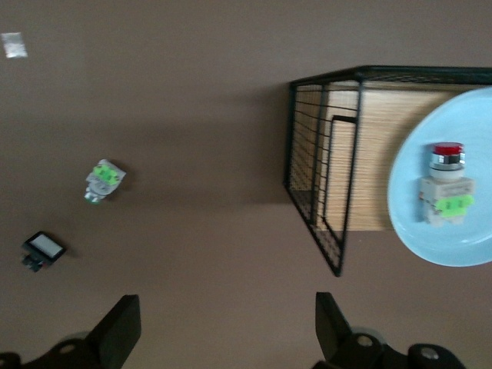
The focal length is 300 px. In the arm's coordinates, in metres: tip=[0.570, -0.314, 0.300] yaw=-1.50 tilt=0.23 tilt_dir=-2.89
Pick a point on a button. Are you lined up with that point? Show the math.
Button: at (446, 188)
Spot straight below the gripper: (232, 165)
Gap right in the picture ≈ 0.216 m
Gap up in the picture ≈ 0.012 m, after correcting for the viewing angle (in raw pixels, the point is below the landing spot)
Picture right, in the arm's axes = (cos(yaw), sin(yaw)) = (cos(-1.50), sin(-1.50)) = (0.071, -0.997)
Picture up, in the arm's axes = (-sin(yaw), cos(yaw)) = (0.997, 0.071)
Move = gap right × picture right + gap up × picture up = 0.216 × (0.071, -0.997) + 0.012 × (0.997, 0.071) = (0.027, -0.214) m
New position = tip + move = (0.570, -0.314) + (0.027, -0.214) = (0.597, -0.528) m
Distance to move = √(0.027² + (-0.214)²) = 0.216 m
Lined up (within 0.02 m)? 0.216 ≥ 0.02, so no
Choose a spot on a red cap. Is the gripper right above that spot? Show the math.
Red cap: at (447, 149)
Spot straight below the gripper: (232, 165)
Gap right in the picture ≈ 0.215 m
Gap up in the picture ≈ 0.050 m
Picture right, in the arm's axes = (cos(yaw), sin(yaw)) = (cos(-1.50), sin(-1.50)) = (0.071, -0.997)
Picture up, in the arm's axes = (-sin(yaw), cos(yaw)) = (0.997, 0.071)
Move = gap right × picture right + gap up × picture up = 0.215 × (0.071, -0.997) + 0.050 × (0.997, 0.071) = (0.065, -0.211) m
New position = tip + move = (0.570, -0.314) + (0.065, -0.211) = (0.635, -0.525) m
Distance to move = √(0.065² + (-0.211)²) = 0.221 m
Lined up (within 0.02 m)? 0.221 ≥ 0.02, so no
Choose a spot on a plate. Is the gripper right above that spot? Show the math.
Plate: at (461, 242)
Spot straight below the gripper: (232, 165)
Gap right in the picture ≈ 0.259 m
Gap up in the picture ≈ -0.060 m
Picture right, in the arm's axes = (cos(yaw), sin(yaw)) = (cos(-1.50), sin(-1.50)) = (0.071, -0.997)
Picture up, in the arm's axes = (-sin(yaw), cos(yaw)) = (0.997, 0.071)
Move = gap right × picture right + gap up × picture up = 0.259 × (0.071, -0.997) + (-0.060) × (0.997, 0.071) = (-0.041, -0.262) m
New position = tip + move = (0.570, -0.314) + (-0.041, -0.262) = (0.529, -0.576) m
Distance to move = √((-0.041)² + (-0.262)²) = 0.265 m
Lined up (within 0.02 m)? 0.265 ≥ 0.02, so no
